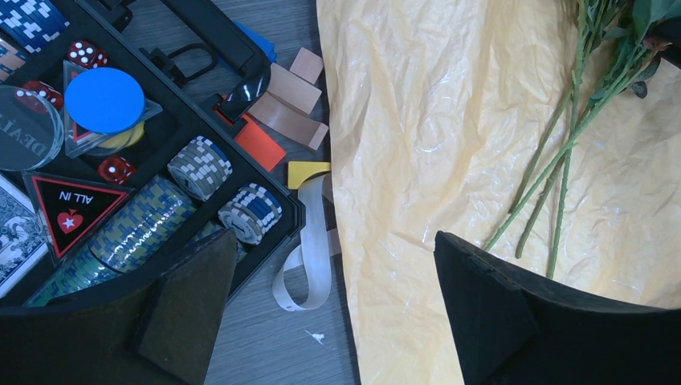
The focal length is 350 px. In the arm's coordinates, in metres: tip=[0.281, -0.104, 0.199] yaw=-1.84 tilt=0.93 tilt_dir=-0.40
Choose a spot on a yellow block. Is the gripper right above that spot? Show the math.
Yellow block: pixel (303, 170)
Going straight down, the gripper lands at: (306, 222)
Offset right in the picture ≈ -0.001 m
Offset up in the picture ≈ 0.045 m
Picture right, in the arm's axes = (cos(yaw), sin(yaw)) = (cos(-1.84), sin(-1.84)) = (-0.266, -0.964)
Picture up, in the arm's axes = (-sin(yaw), cos(yaw)) = (0.964, -0.266)
Move = offset right · picture right + offset up · picture up = -0.001 · (-0.266, -0.964) + 0.045 · (0.964, -0.266) = (0.044, -0.011) m
New position = tip + move = (0.281, -0.104) + (0.044, -0.011) = (0.325, -0.115) m
Length of the move = √(0.044² + (-0.011)²) = 0.045 m
Lined up (within 0.02 m)? 0.045 ≥ 0.02, so no
